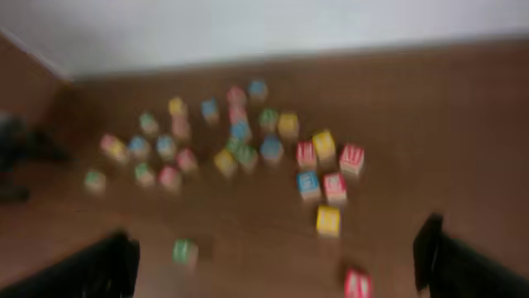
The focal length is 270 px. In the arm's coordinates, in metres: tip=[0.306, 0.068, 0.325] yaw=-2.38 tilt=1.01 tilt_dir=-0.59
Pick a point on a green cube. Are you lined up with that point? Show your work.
Green cube: pixel (183, 250)
Where the gripper would land if lowered vertically: (341, 293)
Error right in the picture ≈ -0.245 m
Error up in the picture ≈ 0.065 m
Picture right, in the arm's axes = (cos(yaw), sin(yaw)) = (cos(-2.38), sin(-2.38)) = (-0.724, -0.690)
Picture up, in the arm's axes = (-sin(yaw), cos(yaw)) = (0.690, -0.724)
Move = error right × picture right + error up × picture up = -0.245 × (-0.724, -0.690) + 0.065 × (0.690, -0.724) = (0.222, 0.122) m
Goal = tip + move = (0.306, 0.068) + (0.222, 0.122) = (0.528, 0.190) m
Length of the move = √(0.222² + 0.122²) = 0.253 m
Lined up (within 0.02 m)? 0.253 ≥ 0.02, so no
